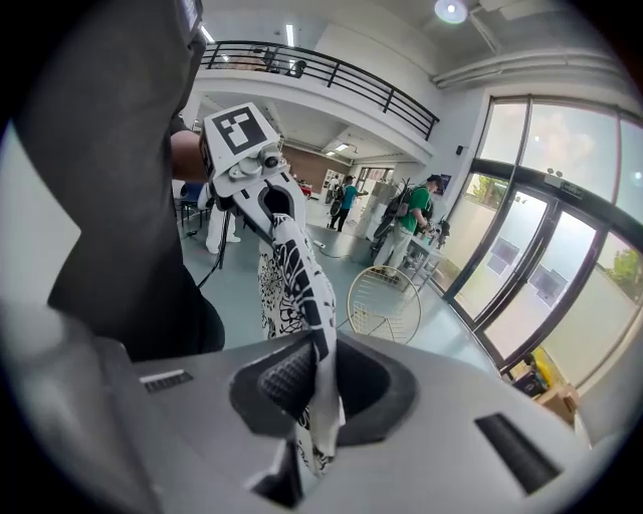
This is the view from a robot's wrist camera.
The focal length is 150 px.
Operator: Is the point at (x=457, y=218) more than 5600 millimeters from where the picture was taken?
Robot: No
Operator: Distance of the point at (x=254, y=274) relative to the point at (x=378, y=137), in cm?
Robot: 338.6 centimeters
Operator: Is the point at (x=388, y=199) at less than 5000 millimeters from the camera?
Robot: Yes
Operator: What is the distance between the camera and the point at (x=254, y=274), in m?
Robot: 1.517 meters
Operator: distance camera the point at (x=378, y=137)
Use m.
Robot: 2.565 meters
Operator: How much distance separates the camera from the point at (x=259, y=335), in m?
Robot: 0.991 meters
